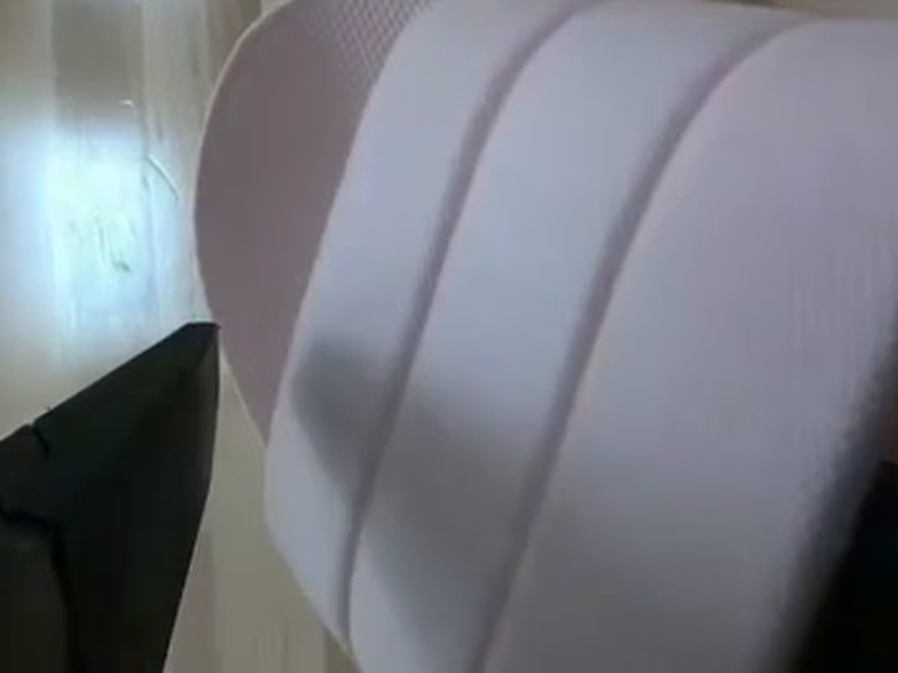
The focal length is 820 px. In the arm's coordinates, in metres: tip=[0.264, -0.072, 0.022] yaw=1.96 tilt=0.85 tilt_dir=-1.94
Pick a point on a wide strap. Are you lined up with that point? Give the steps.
Wide strap: pixel (588, 271)
Going straight down, the gripper lands at: (415, 367)
Error right in the picture ≈ 0.033 m
Error up in the picture ≈ 0.008 m
Picture right, in the arm's axes = (cos(yaw), sin(yaw)) = (cos(1.96), sin(1.96)) = (-0.379, 0.925)
Picture up, in the arm's axes = (-sin(yaw), cos(yaw)) = (-0.925, -0.379)
Move = error right × picture right + error up × picture up = 0.033 × (-0.379, 0.925) + 0.008 × (-0.925, -0.379) = (-0.020, 0.027) m
Target = tip + move = (0.264, -0.072) + (-0.020, 0.027) = (0.244, -0.045) m
Distance to move = √((-0.020)² + 0.027²) = 0.034 m
Lined up (within 0.02 m)? 0.034 ≥ 0.02, so no
